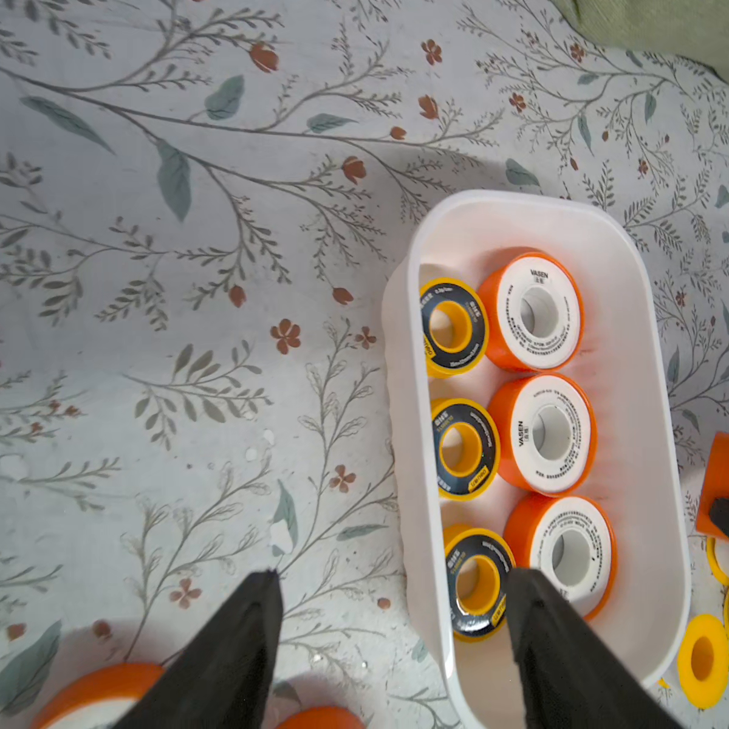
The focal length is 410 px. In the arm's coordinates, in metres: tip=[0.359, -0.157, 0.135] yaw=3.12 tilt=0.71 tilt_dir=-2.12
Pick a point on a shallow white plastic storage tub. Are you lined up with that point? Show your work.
Shallow white plastic storage tub: pixel (483, 226)
Going straight down, the gripper lands at: (306, 497)
Gap right in the image ~ 0.090 m
Gap up in the image ~ 0.139 m
Image right, in the arm's axes = (cos(yaw), sin(yaw)) = (cos(3.12), sin(3.12)) = (-1.000, 0.022)
Image up, in the arm's axes = (-sin(yaw), cos(yaw)) = (-0.022, -1.000)
Move = gap right * image right + gap up * image up = 0.090 * (-1.000, 0.022) + 0.139 * (-0.022, -1.000) = (-0.093, -0.137) m
Goal = tip + move = (0.359, -0.157) + (-0.093, -0.137) = (0.266, -0.294) m
Distance to move = sqrt((-0.093)**2 + (-0.137)**2) = 0.166 m
Lined up (within 0.02 m)? 0.166 >= 0.02, so no
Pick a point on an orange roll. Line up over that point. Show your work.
Orange roll: pixel (528, 294)
Going straight down, the gripper lands at: (306, 497)
Gap right in the image ~ 0.129 m
Gap up in the image ~ 0.109 m
Image right, in the arm's axes = (cos(yaw), sin(yaw)) = (cos(3.12), sin(3.12)) = (-1.000, 0.022)
Image up, in the arm's axes = (-sin(yaw), cos(yaw)) = (-0.022, -1.000)
Move = gap right * image right + gap up * image up = 0.129 * (-1.000, 0.022) + 0.109 * (-0.022, -1.000) = (-0.131, -0.106) m
Goal = tip + move = (0.359, -0.157) + (-0.131, -0.106) = (0.228, -0.263) m
Distance to move = sqrt((-0.131)**2 + (-0.106)**2) = 0.169 m
Lined up to begin with (within 0.02 m)? 0.169 >= 0.02, so no
